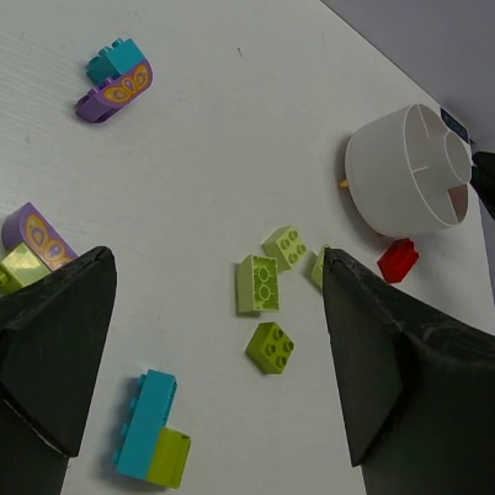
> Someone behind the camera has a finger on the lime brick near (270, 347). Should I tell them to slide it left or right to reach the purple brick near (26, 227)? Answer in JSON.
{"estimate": "left"}
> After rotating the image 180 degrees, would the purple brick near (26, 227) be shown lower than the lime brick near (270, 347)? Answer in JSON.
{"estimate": "yes"}
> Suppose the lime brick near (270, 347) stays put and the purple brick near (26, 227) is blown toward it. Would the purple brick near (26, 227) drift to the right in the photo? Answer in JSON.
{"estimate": "yes"}
